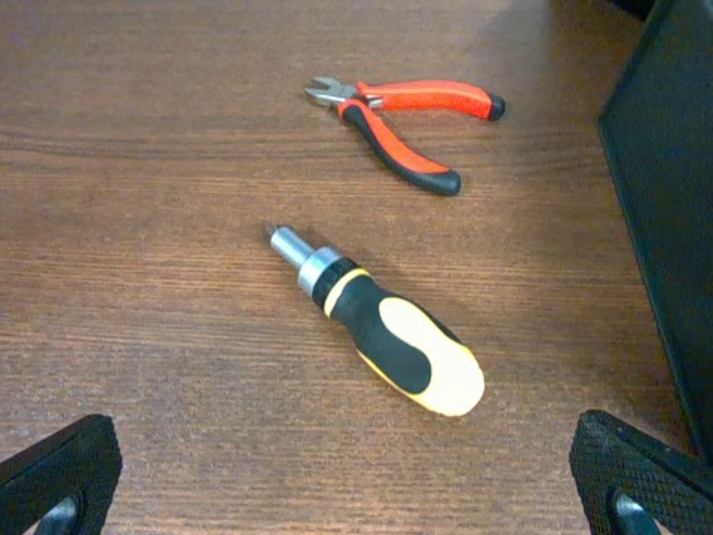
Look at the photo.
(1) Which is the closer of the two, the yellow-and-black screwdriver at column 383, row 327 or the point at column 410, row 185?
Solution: yellow-and-black screwdriver at column 383, row 327
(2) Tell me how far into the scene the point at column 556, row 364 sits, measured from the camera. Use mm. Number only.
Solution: 200
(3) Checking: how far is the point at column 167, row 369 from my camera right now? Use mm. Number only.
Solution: 202
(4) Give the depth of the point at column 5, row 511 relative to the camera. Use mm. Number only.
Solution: 64
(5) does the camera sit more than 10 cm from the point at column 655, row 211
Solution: Yes.
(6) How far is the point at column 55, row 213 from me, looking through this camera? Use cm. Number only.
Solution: 24.6
